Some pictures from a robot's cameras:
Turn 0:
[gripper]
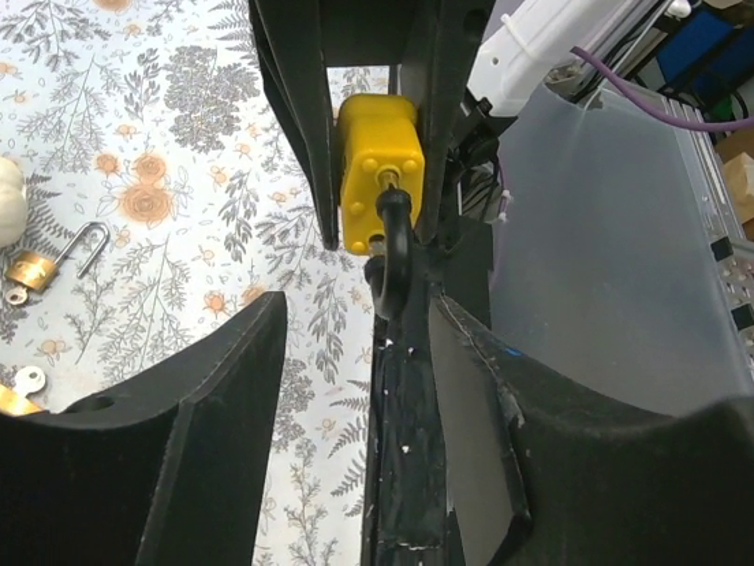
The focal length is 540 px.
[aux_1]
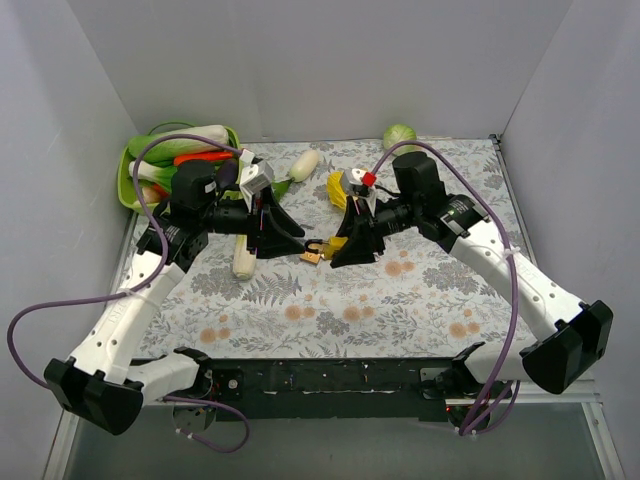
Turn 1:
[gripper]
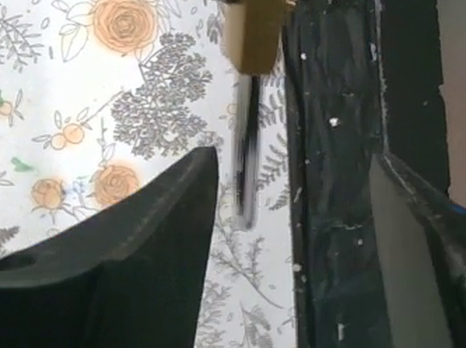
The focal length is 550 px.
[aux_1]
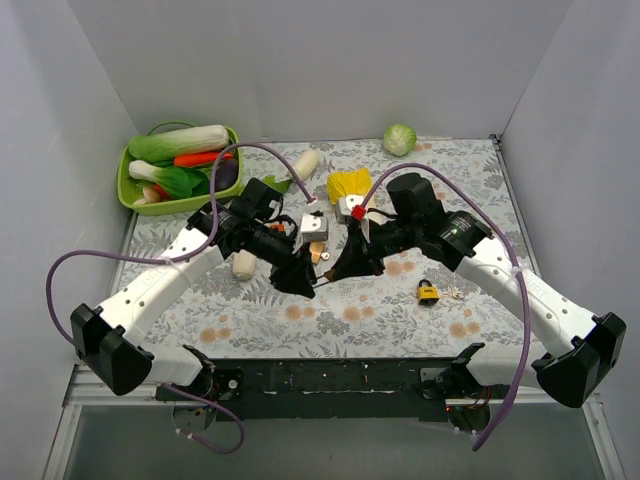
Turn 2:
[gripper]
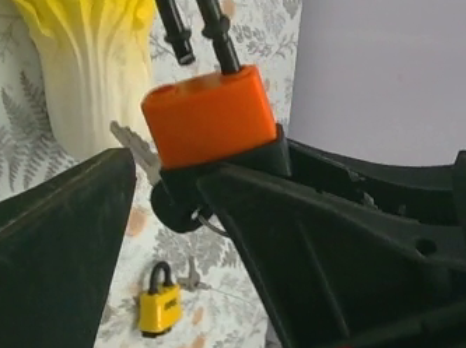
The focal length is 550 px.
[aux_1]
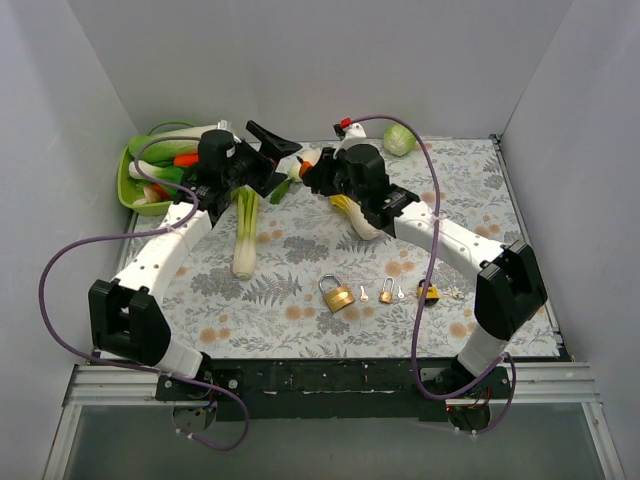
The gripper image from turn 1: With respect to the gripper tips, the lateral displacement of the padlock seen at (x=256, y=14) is 0.3in left.
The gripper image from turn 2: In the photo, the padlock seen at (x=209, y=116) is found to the left of the gripper.
